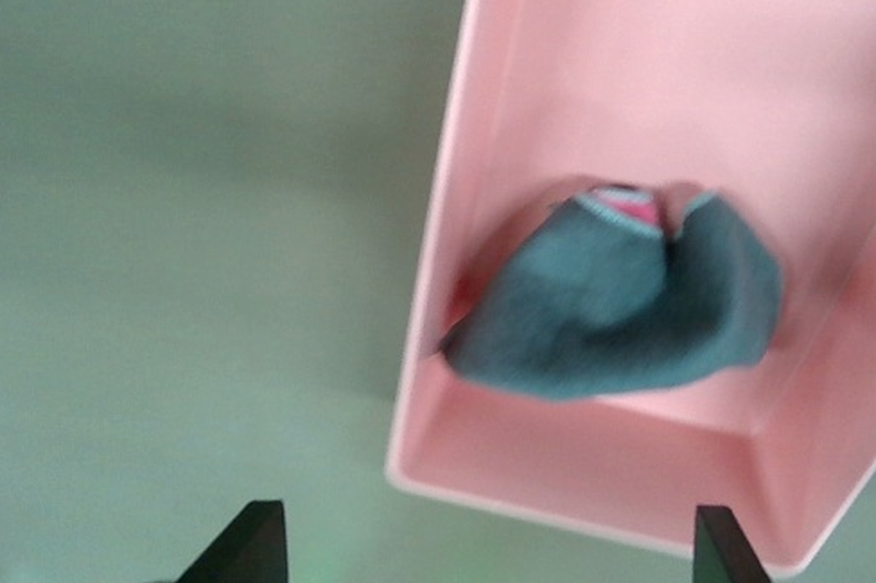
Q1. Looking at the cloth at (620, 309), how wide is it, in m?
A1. 0.108 meters.

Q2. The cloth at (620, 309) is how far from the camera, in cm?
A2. 38.2 centimeters.

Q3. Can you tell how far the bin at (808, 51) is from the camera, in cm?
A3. 34.3 centimeters.

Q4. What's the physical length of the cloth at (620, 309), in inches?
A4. 6.9 inches.

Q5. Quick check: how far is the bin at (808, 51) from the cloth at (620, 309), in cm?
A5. 16.3 centimeters.

